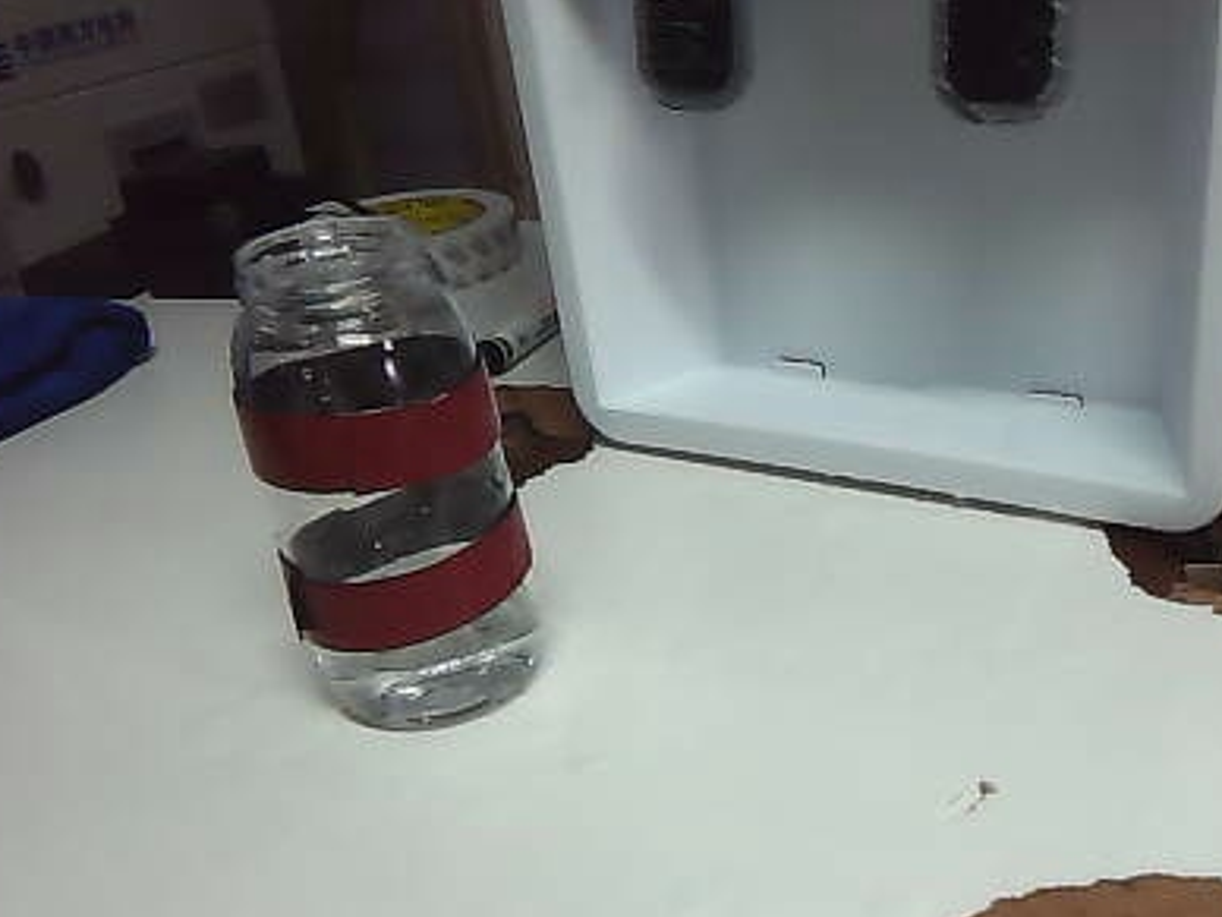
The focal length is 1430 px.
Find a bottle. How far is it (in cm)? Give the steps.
Pixel: (363, 404)
Opposite edges: (314, 223), (452, 721)
Apparent span = sqrt((452 - 314)^2 + (721 - 223)^2) = 517 px
True span: about 13.5 cm
Distance = focal length * true span / apparent span = 1430 * 13.5 / 517 = 37.3 cm
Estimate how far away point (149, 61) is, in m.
2.012
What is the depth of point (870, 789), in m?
0.366
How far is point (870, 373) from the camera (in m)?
0.539
